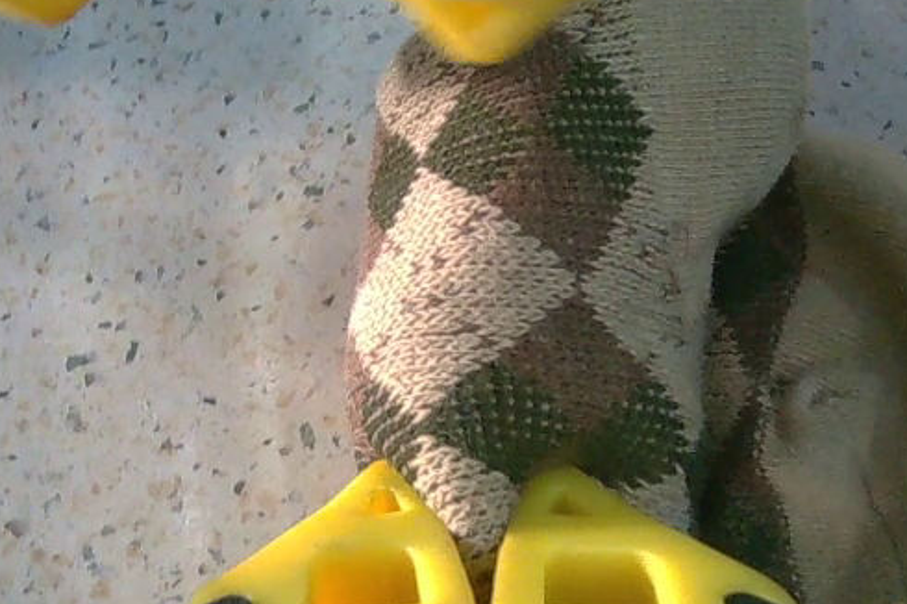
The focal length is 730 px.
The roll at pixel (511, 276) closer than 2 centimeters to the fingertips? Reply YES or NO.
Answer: NO
